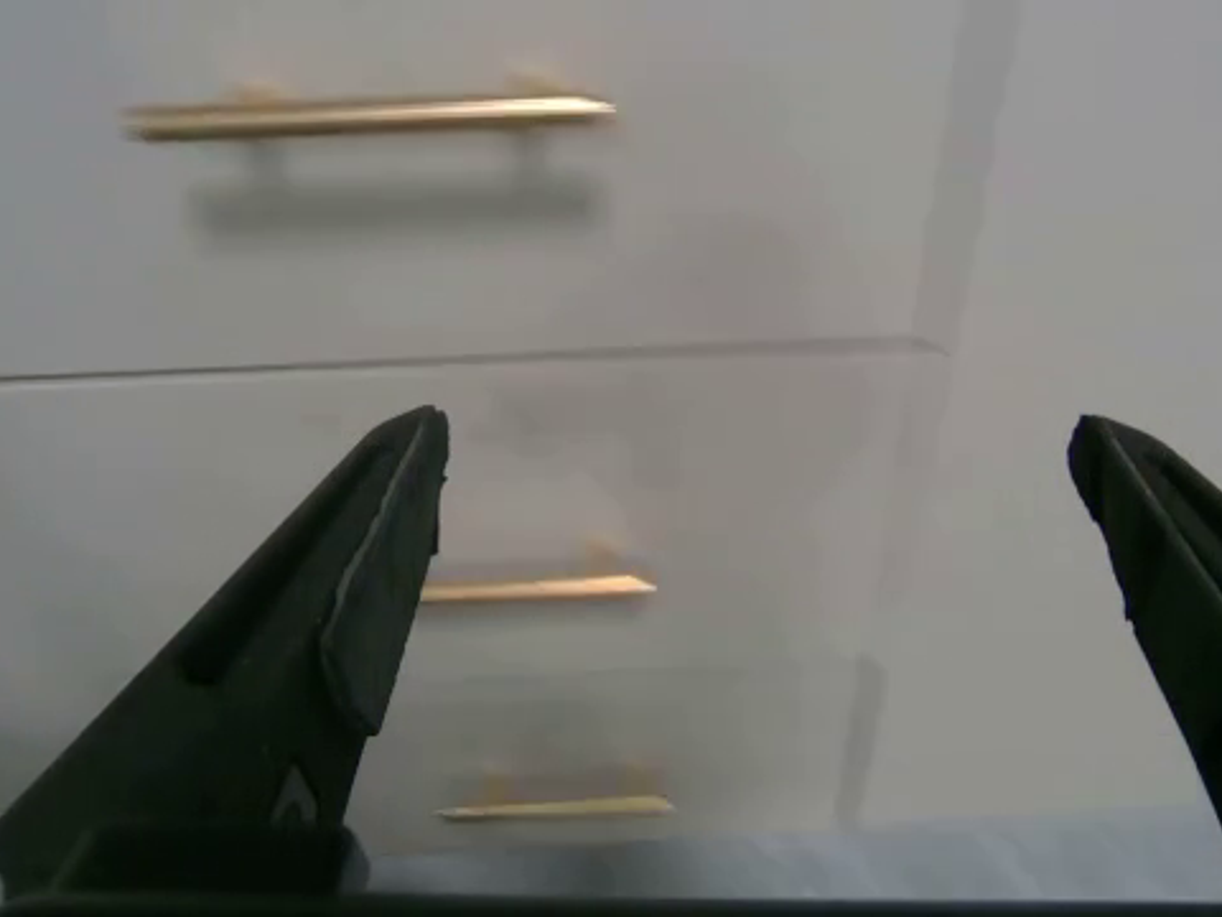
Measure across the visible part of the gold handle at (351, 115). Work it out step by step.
Real size ≈ 15.1 cm
Opposite edges: (125, 124), (611, 105)
Size in pixels = √((611 - 125)² + (124 - 105)²) = 486 px
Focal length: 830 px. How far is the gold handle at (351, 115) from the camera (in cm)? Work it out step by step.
Distance = focal length · real size / size in pixels = 830 · 15.1 / 486 = 25.8 cm
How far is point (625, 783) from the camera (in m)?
0.608
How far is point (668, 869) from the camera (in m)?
0.701
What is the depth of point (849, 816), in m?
0.692
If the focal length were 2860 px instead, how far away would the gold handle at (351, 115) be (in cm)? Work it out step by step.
Distance = focal length · real size / size in pixels = 2860 · 15.1 / 486 = 88.9 cm
